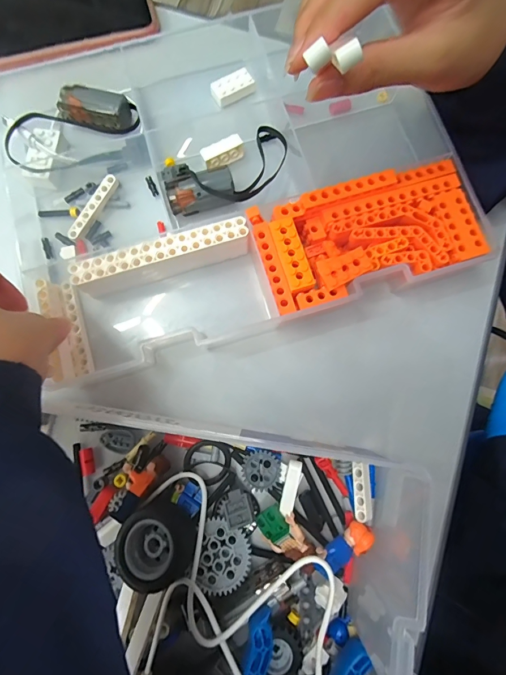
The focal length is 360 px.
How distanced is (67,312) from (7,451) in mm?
159

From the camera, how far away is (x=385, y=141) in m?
0.29

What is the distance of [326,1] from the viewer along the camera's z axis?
157 mm

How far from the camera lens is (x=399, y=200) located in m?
0.25

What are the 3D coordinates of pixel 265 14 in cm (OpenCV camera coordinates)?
(1.1, -27.0, 29.2)

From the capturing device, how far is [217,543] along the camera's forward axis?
22.4 cm

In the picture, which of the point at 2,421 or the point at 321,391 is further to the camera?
the point at 321,391

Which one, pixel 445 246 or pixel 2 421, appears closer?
pixel 2 421

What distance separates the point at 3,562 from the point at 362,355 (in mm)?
219

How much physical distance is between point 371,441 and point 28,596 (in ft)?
0.66

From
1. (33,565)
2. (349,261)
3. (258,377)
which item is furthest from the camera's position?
(258,377)

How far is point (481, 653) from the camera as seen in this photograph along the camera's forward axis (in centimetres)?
30.4

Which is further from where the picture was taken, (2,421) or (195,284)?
(195,284)

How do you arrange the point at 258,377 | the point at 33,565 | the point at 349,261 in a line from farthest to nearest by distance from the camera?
the point at 258,377, the point at 349,261, the point at 33,565

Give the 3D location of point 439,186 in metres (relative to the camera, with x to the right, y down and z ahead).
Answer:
(0.128, -0.105, 0.246)

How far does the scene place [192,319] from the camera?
10.42 inches

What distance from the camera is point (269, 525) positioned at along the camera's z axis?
0.23 metres

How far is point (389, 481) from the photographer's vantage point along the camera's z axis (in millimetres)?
240

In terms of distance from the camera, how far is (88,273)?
233 millimetres

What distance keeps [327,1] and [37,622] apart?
25.1cm

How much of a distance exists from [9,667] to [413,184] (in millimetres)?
296

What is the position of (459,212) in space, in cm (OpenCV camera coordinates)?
(14.1, -8.5, 24.4)
